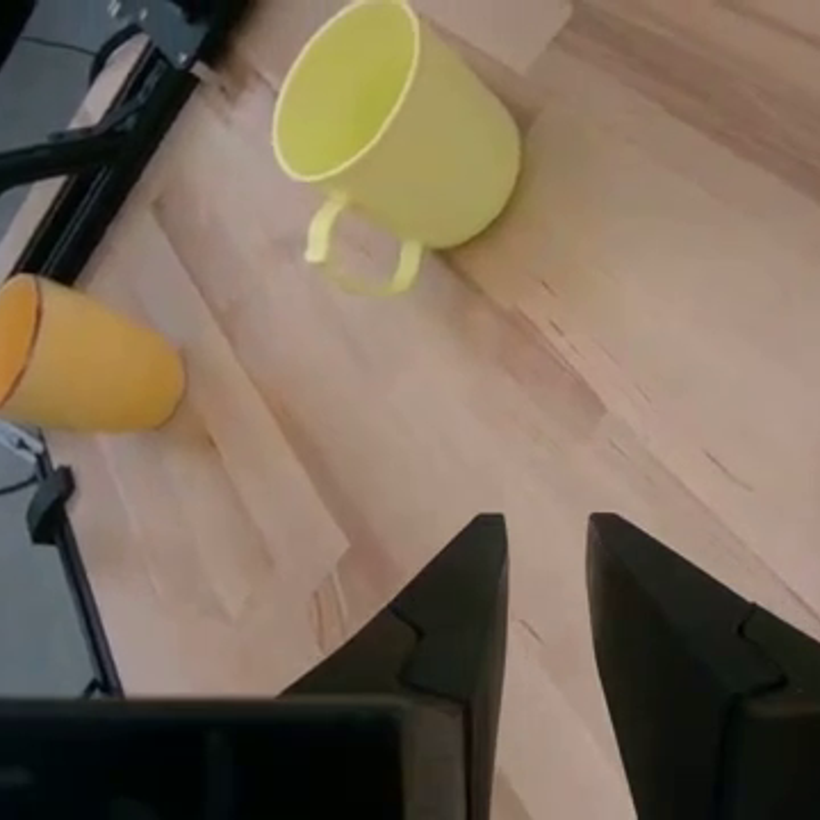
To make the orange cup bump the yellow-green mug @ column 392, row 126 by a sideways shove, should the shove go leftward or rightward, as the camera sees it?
rightward
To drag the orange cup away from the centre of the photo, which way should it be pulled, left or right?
left
